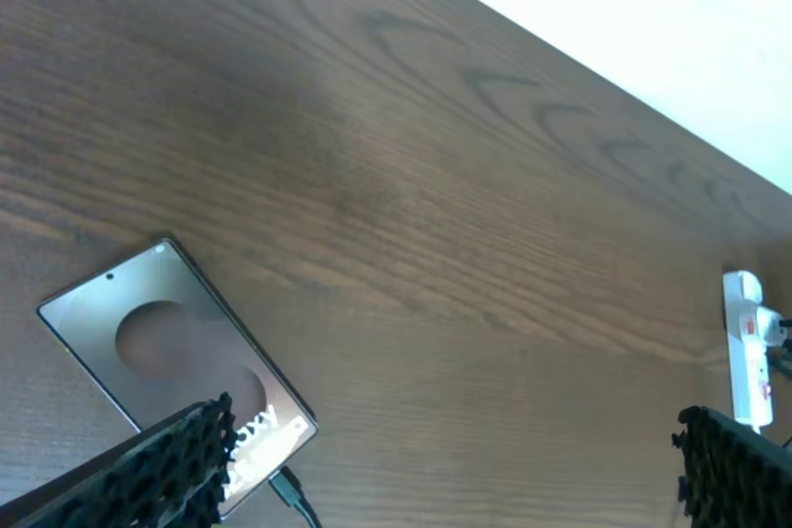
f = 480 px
does the phone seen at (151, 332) fall within 10 cm of gripper tips No
